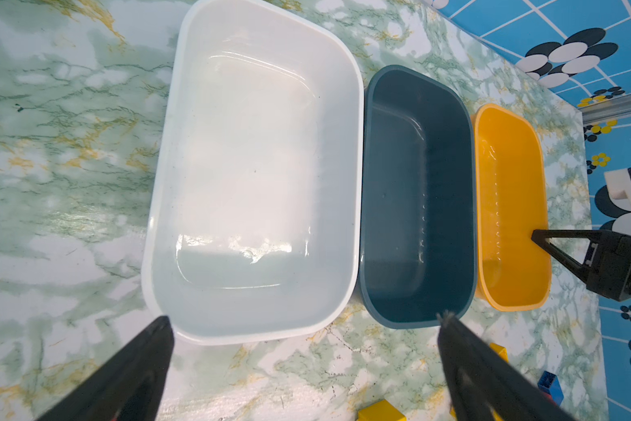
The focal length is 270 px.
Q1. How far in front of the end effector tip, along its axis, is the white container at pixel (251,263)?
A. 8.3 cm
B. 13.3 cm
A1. B

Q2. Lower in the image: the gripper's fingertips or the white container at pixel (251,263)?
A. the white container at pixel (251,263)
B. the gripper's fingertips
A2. B

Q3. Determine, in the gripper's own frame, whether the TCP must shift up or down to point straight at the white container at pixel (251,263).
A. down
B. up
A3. A

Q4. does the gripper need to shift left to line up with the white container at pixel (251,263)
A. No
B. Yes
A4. B

